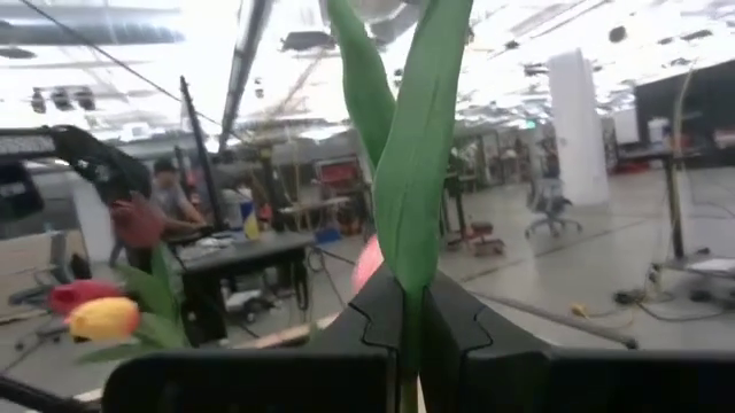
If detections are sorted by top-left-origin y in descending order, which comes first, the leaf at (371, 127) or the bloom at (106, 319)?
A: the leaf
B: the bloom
B
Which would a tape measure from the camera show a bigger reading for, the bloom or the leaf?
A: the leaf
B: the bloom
B
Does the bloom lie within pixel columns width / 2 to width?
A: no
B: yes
A
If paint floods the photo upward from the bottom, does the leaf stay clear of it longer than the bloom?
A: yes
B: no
A
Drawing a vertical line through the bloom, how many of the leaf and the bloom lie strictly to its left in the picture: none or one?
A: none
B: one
A
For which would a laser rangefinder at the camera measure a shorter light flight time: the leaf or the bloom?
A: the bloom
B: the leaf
B
